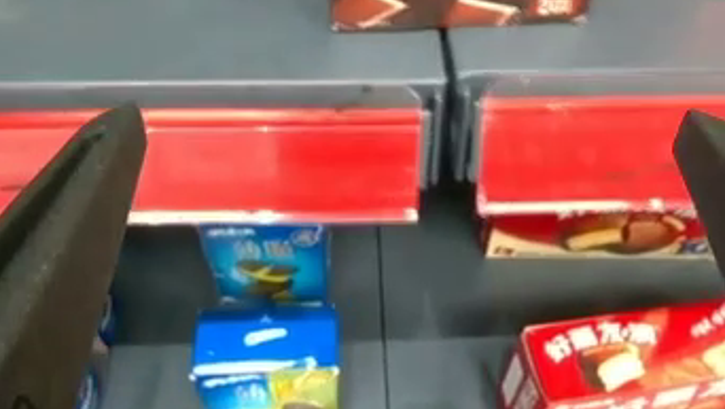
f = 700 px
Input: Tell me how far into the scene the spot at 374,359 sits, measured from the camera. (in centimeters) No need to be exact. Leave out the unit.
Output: 55
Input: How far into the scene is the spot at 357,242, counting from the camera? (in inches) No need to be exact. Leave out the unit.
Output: 24
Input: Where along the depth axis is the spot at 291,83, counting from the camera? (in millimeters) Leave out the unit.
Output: 211
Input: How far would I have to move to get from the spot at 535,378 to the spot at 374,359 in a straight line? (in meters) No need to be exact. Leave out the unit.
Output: 0.14
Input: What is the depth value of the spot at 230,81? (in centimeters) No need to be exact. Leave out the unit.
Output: 21
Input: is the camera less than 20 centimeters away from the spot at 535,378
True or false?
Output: False.
